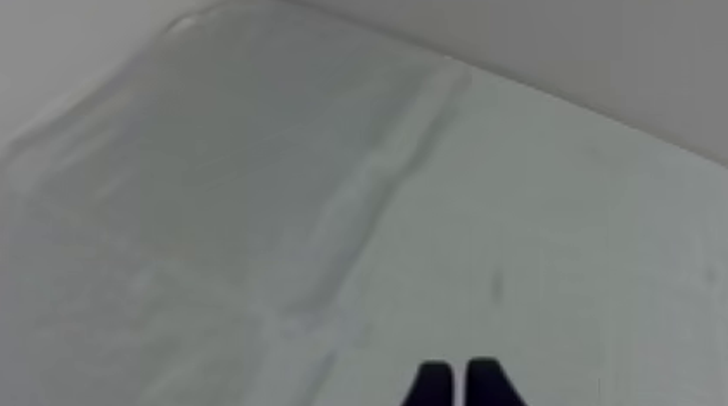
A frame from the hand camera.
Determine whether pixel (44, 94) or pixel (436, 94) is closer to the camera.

pixel (44, 94)

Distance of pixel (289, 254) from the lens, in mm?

392 millimetres

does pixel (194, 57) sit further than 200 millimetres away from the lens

yep

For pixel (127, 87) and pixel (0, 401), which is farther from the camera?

pixel (127, 87)

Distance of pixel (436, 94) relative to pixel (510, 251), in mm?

187 millimetres

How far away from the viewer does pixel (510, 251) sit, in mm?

420 millimetres

